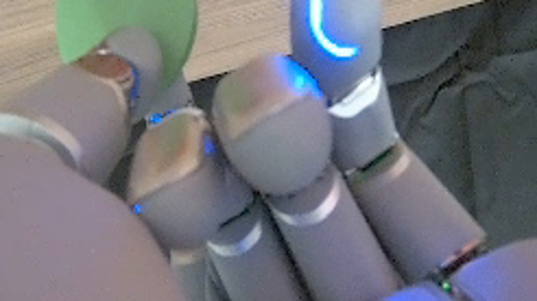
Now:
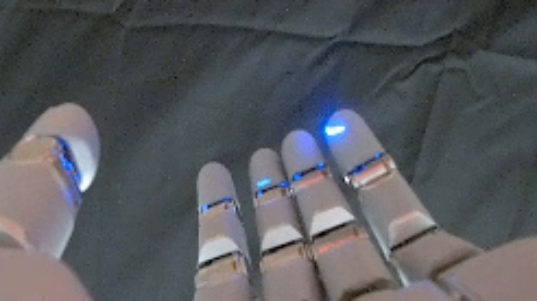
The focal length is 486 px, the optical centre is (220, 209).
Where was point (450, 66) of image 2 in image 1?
[470, 82]
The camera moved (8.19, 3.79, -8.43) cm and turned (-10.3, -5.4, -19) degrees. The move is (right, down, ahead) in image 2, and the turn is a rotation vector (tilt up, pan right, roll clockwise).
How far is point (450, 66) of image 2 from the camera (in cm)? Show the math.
In image 1: (470, 82)
Lens distortion: small, but non-square pixels can throw off triangulation
Depth ≈ 51.4 cm
